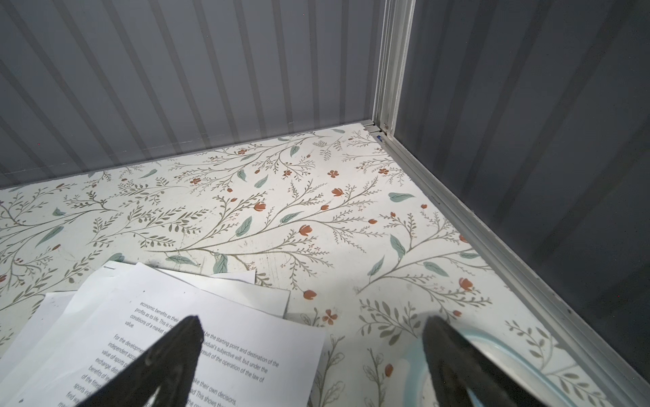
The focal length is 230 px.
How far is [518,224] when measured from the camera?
10.27 inches

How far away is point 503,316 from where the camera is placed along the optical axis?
187mm

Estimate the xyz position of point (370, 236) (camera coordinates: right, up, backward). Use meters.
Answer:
(0.063, -0.040, -0.256)

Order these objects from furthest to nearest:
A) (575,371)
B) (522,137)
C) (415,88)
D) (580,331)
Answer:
(415,88) > (522,137) > (580,331) > (575,371)

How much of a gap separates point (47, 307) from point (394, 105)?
552mm

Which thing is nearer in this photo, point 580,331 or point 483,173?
point 580,331

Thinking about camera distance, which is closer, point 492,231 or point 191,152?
point 492,231

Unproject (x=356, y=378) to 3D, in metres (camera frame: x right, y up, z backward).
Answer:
(0.031, -0.122, -0.166)

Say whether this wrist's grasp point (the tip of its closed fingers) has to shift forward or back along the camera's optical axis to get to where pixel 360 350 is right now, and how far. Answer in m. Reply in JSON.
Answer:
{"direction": "forward", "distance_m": 0.084}

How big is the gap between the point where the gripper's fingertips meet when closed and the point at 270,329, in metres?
0.117

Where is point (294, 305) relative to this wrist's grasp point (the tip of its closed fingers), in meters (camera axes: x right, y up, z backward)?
(-0.017, -0.040, -0.112)

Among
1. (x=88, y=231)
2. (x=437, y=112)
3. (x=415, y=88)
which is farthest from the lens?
(x=415, y=88)

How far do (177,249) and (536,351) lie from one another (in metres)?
0.339

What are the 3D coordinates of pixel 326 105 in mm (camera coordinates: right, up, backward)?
(25, 176, -461)

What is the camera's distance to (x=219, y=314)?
20.5 cm

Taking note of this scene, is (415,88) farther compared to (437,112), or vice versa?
(415,88)

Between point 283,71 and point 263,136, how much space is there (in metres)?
0.121

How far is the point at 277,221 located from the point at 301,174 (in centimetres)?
9.4

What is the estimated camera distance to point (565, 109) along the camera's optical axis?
7.96 inches

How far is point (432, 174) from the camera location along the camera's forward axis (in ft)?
1.271

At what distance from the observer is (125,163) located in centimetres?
43.5

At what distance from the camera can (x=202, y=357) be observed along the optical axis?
182 mm

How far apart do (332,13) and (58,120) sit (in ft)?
1.562

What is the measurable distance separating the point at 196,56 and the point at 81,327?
35.8cm

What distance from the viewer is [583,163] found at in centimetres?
19.7

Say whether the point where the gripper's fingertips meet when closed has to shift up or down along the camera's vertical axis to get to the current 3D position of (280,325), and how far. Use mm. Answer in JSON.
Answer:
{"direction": "down", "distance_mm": 51}

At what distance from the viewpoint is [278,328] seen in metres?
0.193
